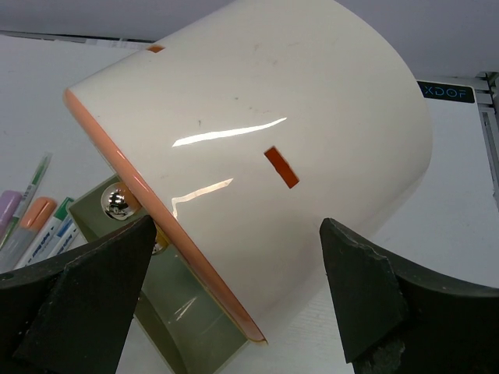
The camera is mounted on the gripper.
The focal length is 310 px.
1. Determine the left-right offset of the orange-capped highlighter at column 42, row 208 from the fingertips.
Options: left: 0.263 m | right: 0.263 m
left: 0.263 m
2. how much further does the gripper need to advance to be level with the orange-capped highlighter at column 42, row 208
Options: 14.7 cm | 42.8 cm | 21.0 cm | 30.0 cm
14.7 cm
